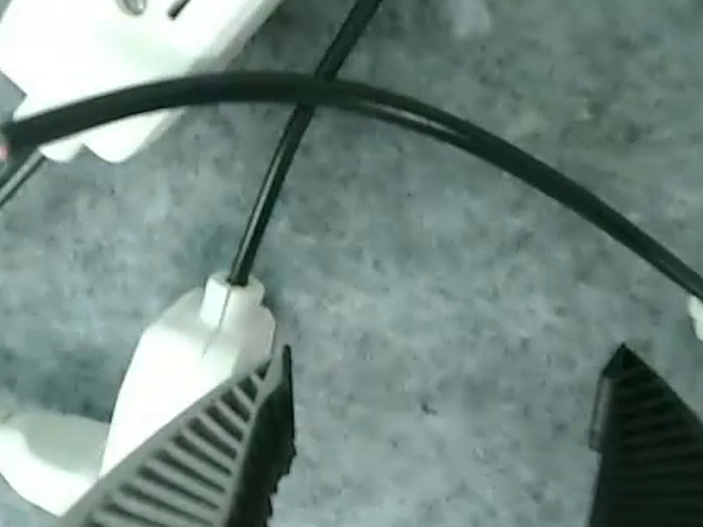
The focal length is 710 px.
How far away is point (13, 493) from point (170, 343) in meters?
0.074

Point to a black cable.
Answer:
[496, 145]

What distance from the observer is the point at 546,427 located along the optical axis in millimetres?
154

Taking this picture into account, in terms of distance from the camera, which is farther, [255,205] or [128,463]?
[255,205]

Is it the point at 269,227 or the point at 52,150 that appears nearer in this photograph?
the point at 52,150

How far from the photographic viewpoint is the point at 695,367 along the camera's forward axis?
0.150 m

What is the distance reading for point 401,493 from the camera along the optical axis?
0.526 ft

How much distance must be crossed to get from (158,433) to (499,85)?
0.285 ft

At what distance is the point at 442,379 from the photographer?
0.152 metres

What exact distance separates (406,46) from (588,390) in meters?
0.082

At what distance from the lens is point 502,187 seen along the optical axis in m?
0.140

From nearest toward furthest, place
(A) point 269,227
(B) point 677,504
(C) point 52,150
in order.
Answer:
(B) point 677,504
(C) point 52,150
(A) point 269,227

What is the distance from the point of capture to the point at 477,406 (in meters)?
0.154

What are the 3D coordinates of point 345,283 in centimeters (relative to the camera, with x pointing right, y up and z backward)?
(-0.1, -0.4, -14.6)

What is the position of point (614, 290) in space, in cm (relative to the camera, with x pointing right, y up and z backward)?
(5.4, -0.5, -14.5)

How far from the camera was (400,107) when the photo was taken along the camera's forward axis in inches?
4.85

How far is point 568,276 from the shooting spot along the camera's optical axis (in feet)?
0.474
